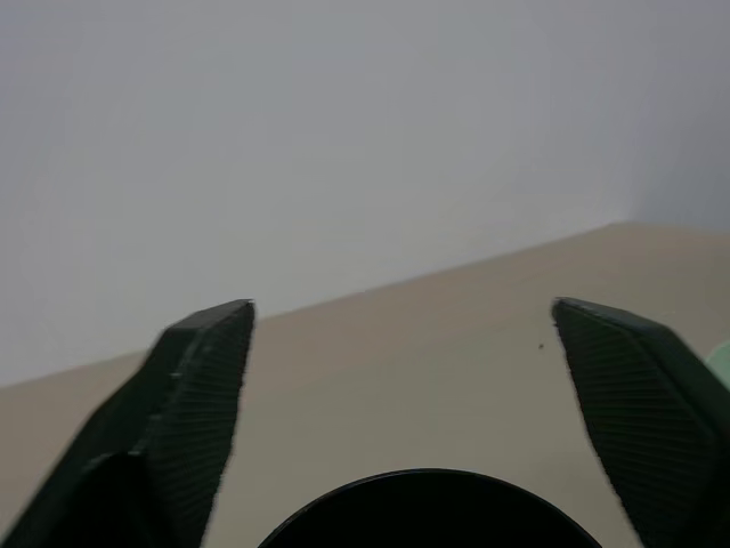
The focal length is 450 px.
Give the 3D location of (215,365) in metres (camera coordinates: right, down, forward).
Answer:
(-0.025, 0.015, 0.075)

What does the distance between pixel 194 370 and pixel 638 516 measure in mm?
75

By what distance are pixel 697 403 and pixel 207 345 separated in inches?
2.84

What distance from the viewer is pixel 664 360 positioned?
0.067 m

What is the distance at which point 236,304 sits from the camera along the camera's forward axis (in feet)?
0.323

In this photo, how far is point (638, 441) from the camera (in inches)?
2.82

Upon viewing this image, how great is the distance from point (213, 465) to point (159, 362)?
0.072 feet

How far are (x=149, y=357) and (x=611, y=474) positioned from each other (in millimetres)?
81

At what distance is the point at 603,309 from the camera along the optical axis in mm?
88

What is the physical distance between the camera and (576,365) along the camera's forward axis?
0.094 meters

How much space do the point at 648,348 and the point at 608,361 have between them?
11 millimetres

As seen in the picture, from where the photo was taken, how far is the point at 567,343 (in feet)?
0.321

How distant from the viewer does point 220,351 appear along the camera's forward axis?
79 millimetres

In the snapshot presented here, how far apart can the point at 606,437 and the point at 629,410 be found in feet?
0.034

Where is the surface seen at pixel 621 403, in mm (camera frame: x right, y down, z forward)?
(44, 22, 76)

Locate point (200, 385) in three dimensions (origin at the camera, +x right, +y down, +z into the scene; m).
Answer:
(-0.025, 0.017, 0.069)

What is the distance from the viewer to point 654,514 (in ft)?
0.226

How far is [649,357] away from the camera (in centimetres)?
6.9
